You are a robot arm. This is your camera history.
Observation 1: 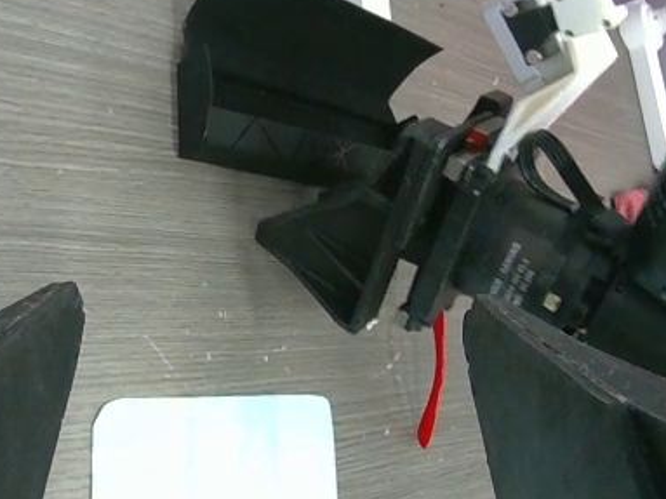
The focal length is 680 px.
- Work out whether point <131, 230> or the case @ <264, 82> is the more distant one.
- I'd go with the case @ <264, 82>.
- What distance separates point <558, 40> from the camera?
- I'd estimate 248 mm.
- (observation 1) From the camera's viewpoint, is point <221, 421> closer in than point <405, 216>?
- no
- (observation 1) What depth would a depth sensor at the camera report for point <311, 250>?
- Roughly 326 mm from the viewpoint.
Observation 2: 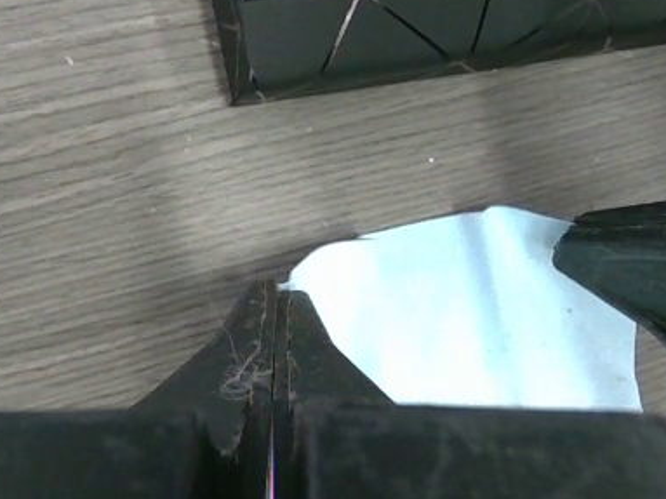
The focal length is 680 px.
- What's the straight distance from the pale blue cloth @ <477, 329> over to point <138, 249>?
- Looks like 93 mm.
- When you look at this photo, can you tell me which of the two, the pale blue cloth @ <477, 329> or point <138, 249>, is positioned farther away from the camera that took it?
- The pale blue cloth @ <477, 329>, I'd say.
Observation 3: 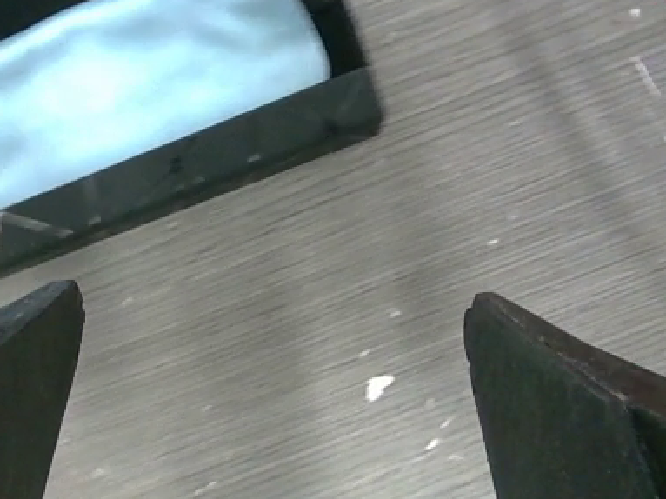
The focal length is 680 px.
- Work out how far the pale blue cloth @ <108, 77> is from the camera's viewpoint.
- Roughly 234 mm.
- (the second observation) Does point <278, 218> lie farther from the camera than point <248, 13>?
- yes
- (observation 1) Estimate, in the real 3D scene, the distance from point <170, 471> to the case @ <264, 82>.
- Roughly 212 mm in a straight line.
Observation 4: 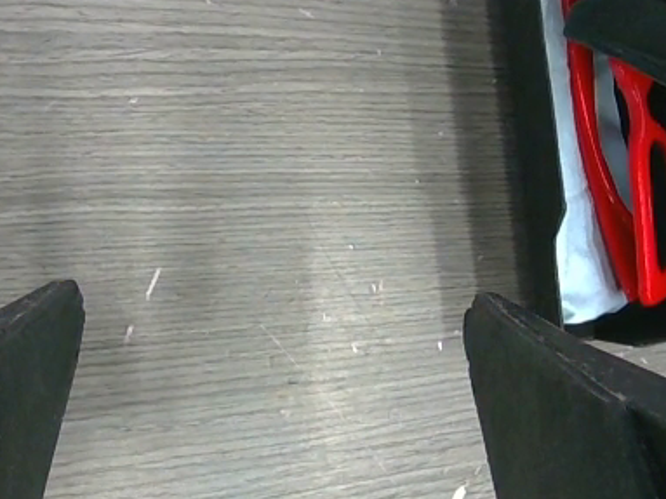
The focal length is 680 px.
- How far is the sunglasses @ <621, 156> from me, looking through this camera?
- 261 mm from the camera.
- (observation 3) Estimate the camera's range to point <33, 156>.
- The depth is 240 mm.
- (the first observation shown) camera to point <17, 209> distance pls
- It's about 278 mm away.
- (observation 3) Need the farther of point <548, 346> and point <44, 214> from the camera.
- Point <44, 214> is the farther one.
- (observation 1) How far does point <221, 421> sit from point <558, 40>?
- That's roughly 221 mm.
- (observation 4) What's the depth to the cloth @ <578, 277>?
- Around 257 mm.
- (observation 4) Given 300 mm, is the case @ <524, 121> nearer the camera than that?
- yes
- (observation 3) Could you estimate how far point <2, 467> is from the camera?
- About 106 mm.
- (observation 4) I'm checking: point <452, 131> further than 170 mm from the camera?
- yes
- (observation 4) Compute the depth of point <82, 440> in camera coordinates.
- 201 mm from the camera.
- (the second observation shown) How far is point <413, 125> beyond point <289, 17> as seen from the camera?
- It's 43 mm deeper.
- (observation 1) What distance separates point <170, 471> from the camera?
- That's 302 mm.
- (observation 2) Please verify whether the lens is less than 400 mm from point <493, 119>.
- yes
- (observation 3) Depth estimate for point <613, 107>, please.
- It's about 259 mm away.
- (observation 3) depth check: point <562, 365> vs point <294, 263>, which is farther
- Point <294, 263> is farther.
